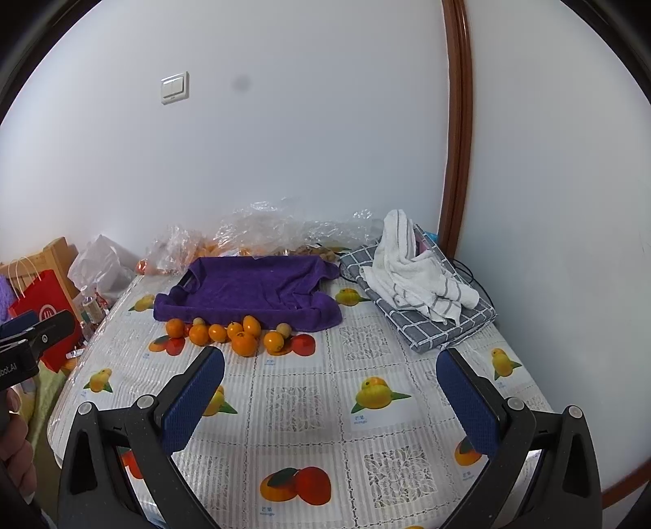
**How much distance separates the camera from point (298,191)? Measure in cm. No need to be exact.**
~65cm

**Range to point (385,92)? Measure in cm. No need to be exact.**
~52cm

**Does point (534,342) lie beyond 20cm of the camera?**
Yes

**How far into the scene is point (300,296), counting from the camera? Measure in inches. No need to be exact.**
~20in

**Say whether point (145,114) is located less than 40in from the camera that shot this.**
Yes

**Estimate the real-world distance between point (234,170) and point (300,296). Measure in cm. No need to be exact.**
~39cm

